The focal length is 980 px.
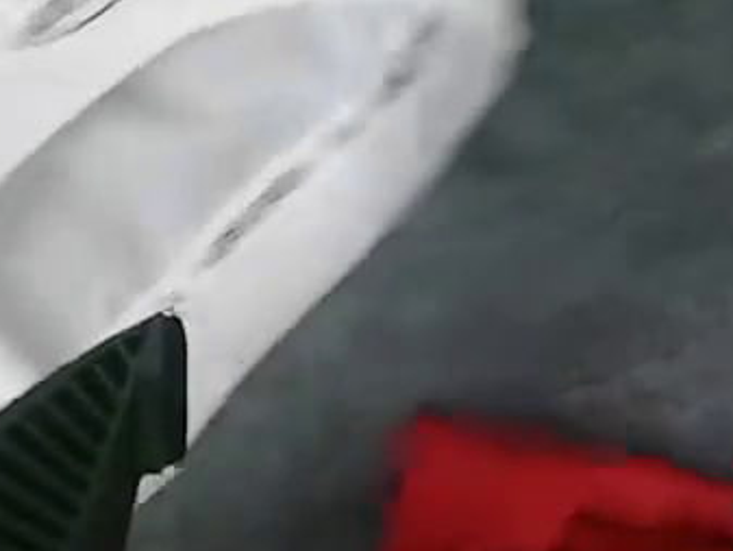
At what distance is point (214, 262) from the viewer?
193 mm

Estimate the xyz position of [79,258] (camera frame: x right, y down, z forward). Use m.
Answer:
(-0.056, -0.003, 0.188)

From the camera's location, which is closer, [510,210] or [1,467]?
[1,467]

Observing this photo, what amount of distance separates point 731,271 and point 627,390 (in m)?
0.033

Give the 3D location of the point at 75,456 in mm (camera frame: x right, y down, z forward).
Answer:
(-30, 19, 102)

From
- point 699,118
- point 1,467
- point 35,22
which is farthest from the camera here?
point 699,118

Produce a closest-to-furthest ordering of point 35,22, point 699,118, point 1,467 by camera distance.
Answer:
point 1,467 < point 35,22 < point 699,118

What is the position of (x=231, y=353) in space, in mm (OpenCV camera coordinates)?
(-28, 16, 202)

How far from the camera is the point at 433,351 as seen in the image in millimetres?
209

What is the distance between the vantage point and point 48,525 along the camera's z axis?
93 millimetres

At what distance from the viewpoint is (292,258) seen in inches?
7.67

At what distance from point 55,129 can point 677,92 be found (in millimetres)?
118

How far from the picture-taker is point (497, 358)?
0.696ft

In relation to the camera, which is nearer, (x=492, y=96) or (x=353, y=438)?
(x=492, y=96)

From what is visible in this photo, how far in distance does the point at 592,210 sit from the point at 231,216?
2.82 inches

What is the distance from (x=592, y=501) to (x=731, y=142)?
80mm

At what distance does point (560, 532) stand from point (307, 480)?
53mm

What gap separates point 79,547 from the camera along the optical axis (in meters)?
0.093

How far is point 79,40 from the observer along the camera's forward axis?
0.170 meters

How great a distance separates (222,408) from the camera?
0.682ft

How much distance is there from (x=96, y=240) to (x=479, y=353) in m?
0.083

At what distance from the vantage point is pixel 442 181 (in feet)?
0.632

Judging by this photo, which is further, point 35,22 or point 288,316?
point 288,316
